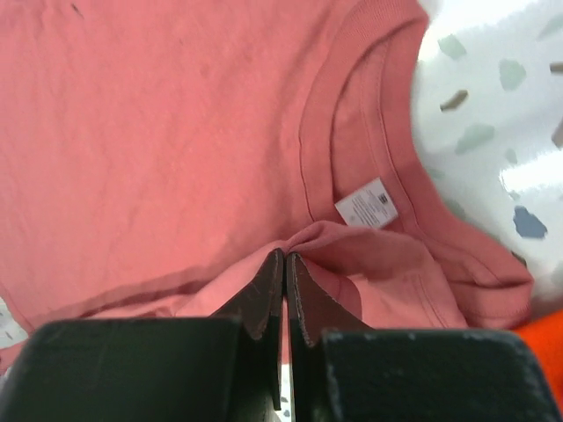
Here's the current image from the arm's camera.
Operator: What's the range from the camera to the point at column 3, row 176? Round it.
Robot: 38 centimeters.
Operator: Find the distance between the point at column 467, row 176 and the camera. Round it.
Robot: 19 centimeters.
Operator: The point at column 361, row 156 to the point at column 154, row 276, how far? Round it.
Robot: 24 centimeters.
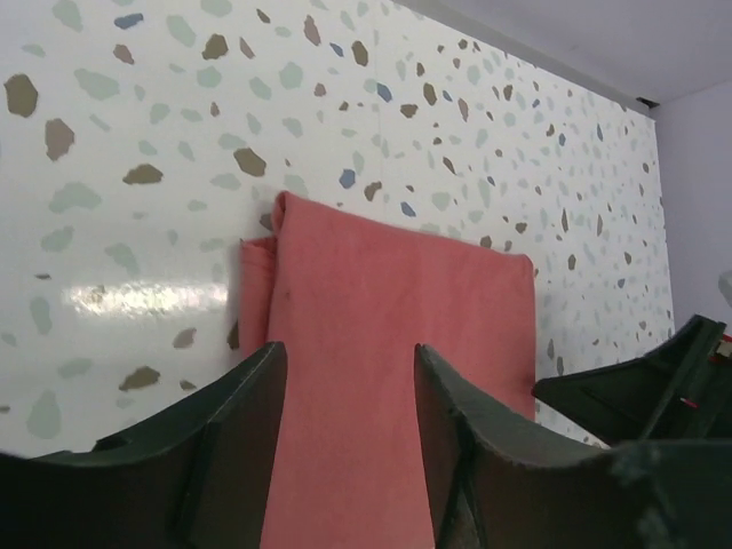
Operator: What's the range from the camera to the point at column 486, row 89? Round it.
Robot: 41 centimeters.
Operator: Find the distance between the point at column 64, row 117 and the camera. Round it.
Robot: 22 centimeters.
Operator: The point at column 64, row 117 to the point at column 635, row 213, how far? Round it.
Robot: 61 centimeters.
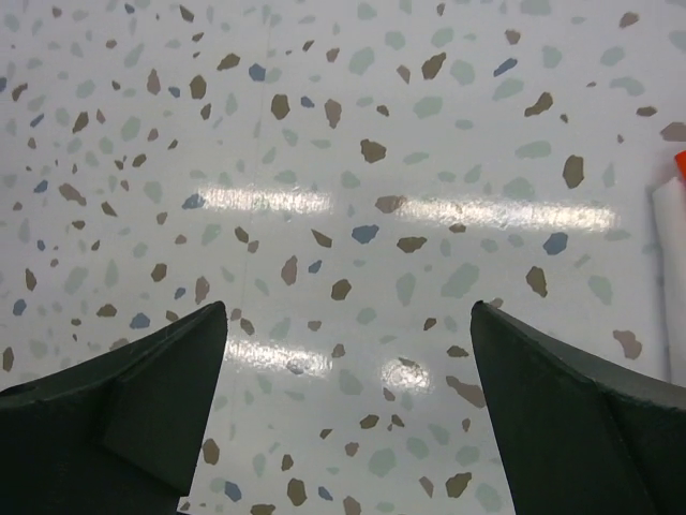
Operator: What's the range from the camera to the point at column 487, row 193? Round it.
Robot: 27 centimeters.
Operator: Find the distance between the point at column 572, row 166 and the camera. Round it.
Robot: 26 centimeters.
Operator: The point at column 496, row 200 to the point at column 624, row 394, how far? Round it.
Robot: 21 centimeters.
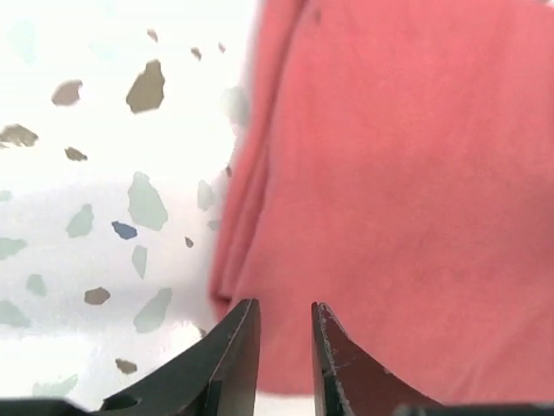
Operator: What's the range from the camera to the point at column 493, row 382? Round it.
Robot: 23 centimeters.
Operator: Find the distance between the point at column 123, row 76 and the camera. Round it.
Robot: 21 centimeters.
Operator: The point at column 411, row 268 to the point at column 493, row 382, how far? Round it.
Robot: 8 centimeters.
